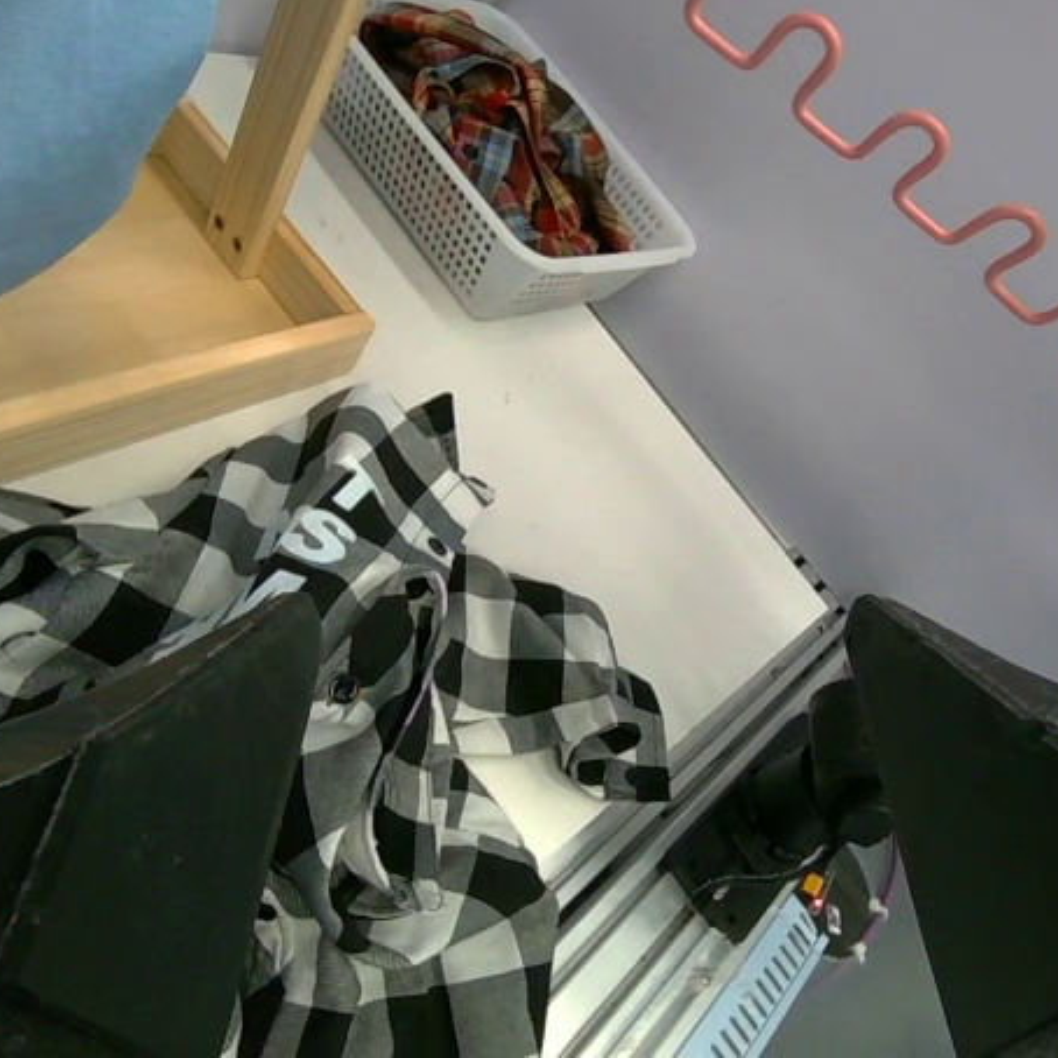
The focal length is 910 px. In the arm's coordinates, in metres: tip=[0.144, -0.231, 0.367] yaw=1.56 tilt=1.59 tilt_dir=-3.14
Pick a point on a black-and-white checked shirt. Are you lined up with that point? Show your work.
Black-and-white checked shirt: at (367, 709)
Going straight down, the gripper lands at: (137, 1034)
Offset right in the image ≈ 0.033 m
Offset up in the image ≈ 0.104 m
Image right, in the arm's axes = (cos(yaw), sin(yaw)) = (cos(1.56), sin(1.56)) = (0.011, 1.000)
Image up, in the arm's axes = (-sin(yaw), cos(yaw)) = (-1.000, 0.011)
Move = offset right × image right + offset up × image up = 0.033 × (0.011, 1.000) + 0.104 × (-1.000, 0.011) = (-0.104, 0.034) m
Target = tip + move = (0.144, -0.231) + (-0.104, 0.034) = (0.040, -0.197) m
Distance to move = √((-0.104)² + 0.034²) = 0.109 m
Lined up (within 0.02 m)? 0.109 ≥ 0.02, so no
